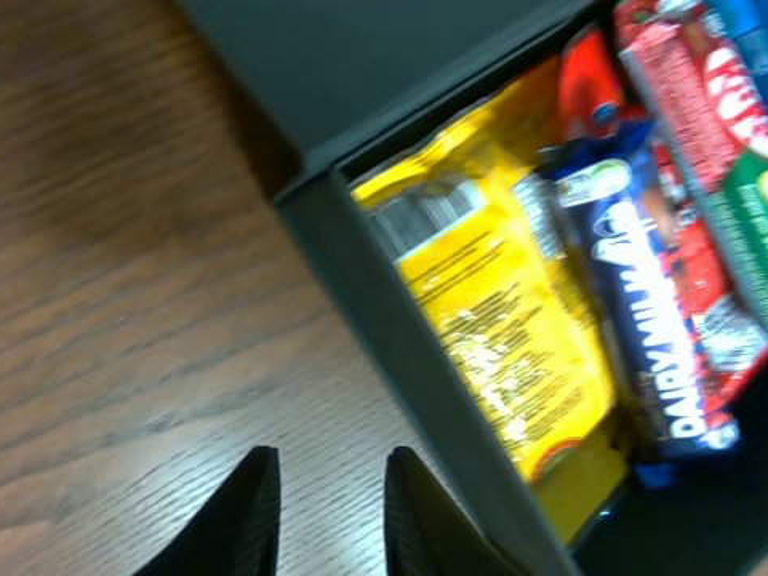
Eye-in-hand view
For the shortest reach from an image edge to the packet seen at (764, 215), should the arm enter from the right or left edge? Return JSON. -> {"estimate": "right"}
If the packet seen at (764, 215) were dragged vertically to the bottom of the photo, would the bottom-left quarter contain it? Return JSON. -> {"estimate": "no"}
